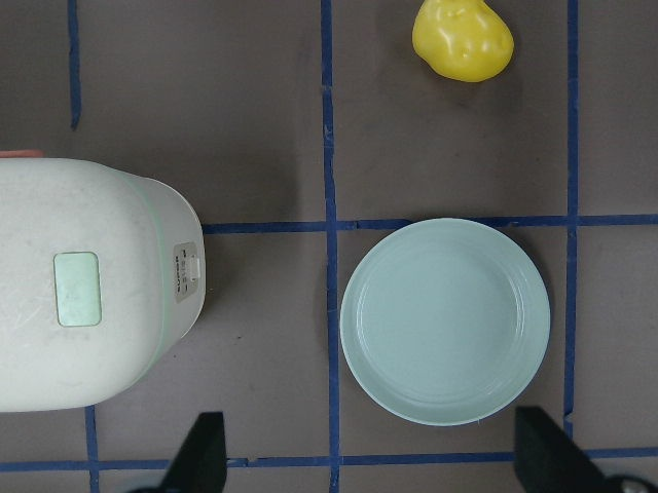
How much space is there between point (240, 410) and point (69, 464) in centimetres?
18.6

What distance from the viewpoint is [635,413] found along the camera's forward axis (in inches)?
19.29

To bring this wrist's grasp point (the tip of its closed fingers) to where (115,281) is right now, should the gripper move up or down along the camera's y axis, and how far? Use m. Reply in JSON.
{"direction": "up", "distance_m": 0.036}

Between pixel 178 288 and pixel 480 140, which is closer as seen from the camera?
pixel 178 288

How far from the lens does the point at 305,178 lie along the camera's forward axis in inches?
18.64

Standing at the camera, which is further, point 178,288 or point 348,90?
point 348,90

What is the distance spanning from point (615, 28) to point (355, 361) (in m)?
0.414

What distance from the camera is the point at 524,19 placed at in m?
0.464

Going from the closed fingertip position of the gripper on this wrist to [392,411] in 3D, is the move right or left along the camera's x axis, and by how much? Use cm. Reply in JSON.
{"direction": "right", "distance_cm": 4.8}

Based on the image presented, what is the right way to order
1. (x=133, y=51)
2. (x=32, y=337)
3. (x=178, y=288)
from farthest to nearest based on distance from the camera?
(x=133, y=51)
(x=178, y=288)
(x=32, y=337)

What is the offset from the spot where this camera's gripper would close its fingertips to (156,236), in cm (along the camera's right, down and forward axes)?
(-12.8, -6.4, 15.9)

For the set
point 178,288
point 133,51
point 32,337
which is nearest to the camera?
point 32,337

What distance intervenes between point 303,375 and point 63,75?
1.248 feet

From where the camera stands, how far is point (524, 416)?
5.52 inches

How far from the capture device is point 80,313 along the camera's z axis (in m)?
0.290

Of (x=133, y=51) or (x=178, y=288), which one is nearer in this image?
(x=178, y=288)

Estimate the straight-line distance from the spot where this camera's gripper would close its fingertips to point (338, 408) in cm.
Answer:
34.6

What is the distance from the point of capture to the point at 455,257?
47.0cm

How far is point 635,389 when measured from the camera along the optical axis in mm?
488

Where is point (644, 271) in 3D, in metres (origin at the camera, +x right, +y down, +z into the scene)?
(0.316, 0.025, 0.481)

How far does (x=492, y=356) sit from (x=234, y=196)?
303 millimetres

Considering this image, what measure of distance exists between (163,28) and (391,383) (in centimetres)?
41.5

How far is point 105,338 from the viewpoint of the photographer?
11.62 inches

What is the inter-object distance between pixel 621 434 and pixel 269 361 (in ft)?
1.217

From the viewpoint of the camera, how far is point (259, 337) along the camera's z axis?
484 mm

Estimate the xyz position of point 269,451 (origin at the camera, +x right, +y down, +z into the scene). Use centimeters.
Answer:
(-6.3, 21.1, 49.1)

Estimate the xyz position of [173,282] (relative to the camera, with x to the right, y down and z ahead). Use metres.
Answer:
(-0.114, 0.026, 0.346)
